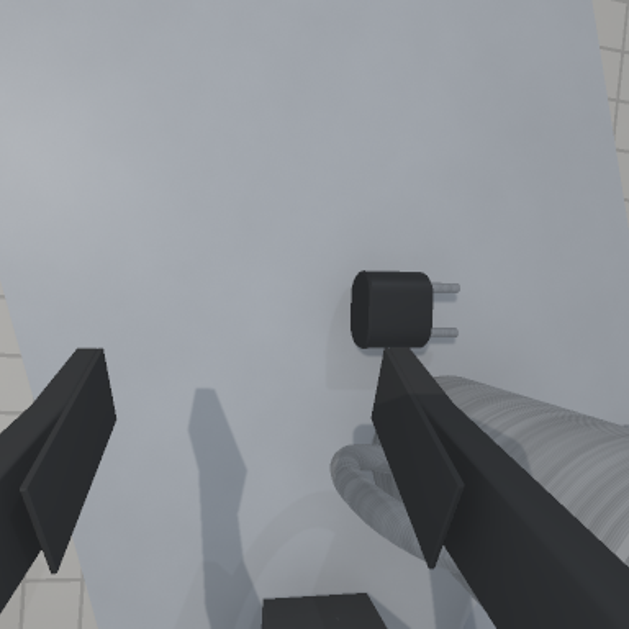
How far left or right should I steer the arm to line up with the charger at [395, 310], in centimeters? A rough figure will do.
right by 6 centimeters
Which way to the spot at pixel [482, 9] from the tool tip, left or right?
right
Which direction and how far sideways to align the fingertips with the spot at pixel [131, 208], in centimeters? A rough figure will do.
left by 5 centimeters
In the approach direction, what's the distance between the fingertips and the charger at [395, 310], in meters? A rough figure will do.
0.06 meters
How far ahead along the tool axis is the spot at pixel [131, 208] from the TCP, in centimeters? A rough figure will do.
8 centimeters
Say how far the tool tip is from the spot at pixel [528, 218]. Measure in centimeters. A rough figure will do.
17 centimeters
